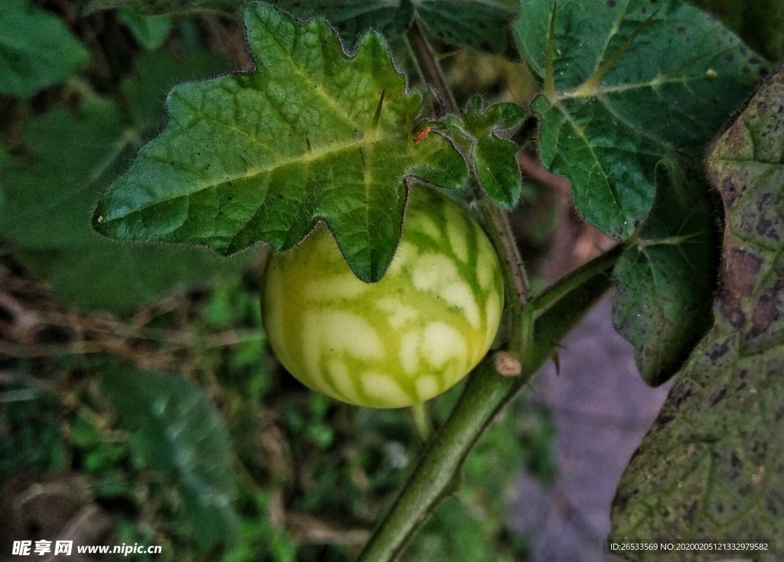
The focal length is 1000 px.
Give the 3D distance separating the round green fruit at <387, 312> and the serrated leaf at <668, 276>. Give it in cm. 3.9 cm
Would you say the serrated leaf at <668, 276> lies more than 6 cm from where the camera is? yes
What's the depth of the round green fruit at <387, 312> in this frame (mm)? Depth: 120 mm.
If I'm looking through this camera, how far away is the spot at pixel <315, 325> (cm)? 12.1 cm from the camera.
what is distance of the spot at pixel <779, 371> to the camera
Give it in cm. Roughly 12.5 cm.
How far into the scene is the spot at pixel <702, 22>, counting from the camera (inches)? Roughly 5.2 in from the viewpoint.
